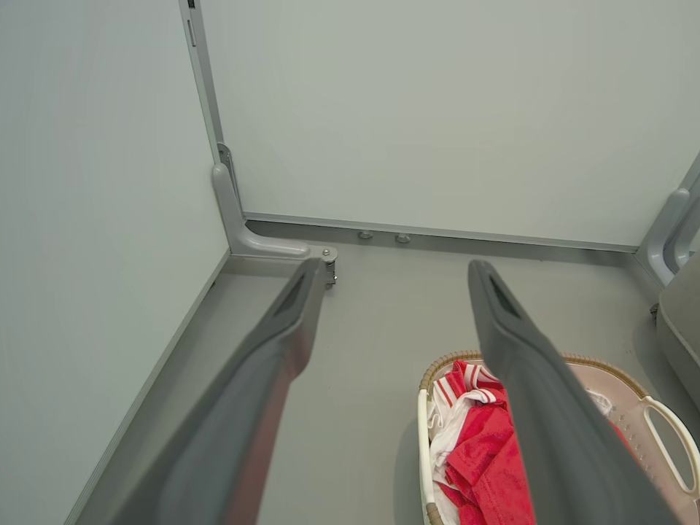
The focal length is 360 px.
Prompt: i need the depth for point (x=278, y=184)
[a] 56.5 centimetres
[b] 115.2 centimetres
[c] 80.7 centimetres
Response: c

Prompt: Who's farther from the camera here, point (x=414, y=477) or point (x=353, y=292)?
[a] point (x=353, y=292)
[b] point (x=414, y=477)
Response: a

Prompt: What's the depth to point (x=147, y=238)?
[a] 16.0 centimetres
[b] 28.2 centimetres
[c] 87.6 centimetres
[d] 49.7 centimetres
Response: d

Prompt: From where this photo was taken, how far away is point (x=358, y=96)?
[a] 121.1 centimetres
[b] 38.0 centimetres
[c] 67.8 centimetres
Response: c

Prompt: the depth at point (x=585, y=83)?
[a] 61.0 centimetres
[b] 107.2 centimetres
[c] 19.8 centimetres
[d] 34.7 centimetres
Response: a

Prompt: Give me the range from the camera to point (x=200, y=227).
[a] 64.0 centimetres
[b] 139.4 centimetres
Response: a

